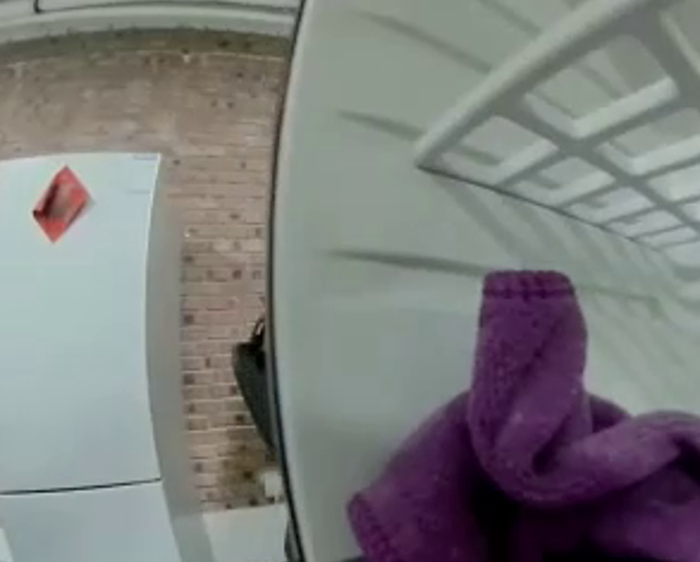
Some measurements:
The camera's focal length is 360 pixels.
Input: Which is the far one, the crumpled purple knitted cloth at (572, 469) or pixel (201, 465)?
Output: Pixel (201, 465) is further.
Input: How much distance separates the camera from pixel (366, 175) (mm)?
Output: Roughly 102 millimetres.
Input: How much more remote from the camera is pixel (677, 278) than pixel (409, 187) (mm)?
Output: Around 40 millimetres deeper.
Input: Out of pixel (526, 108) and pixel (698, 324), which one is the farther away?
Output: Pixel (698, 324) is the more distant one.
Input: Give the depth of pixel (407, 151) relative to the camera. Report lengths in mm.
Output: Depth: 107 millimetres.
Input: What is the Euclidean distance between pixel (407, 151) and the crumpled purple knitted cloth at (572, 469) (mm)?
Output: It's about 96 millimetres.
